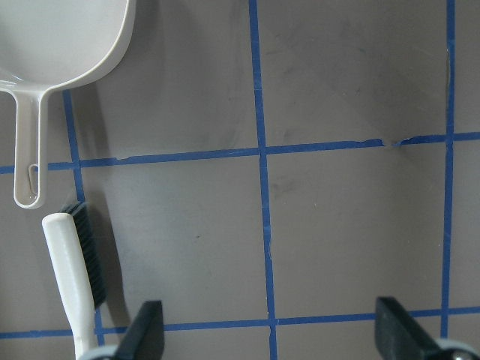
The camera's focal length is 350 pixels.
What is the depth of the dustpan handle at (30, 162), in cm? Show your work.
Physical size ≈ 12.9 cm
Edge pixels: (30, 208), (31, 92)
Size in pixels = √((31 − 30)² + (208 − 92)²) = 116 px
Depth = focal length × physical size ÷ size in pixels = 350 × 12.9 ÷ 116 = 38.9 cm
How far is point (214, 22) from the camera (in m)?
0.421
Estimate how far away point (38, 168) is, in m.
0.378
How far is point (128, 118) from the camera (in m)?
0.442
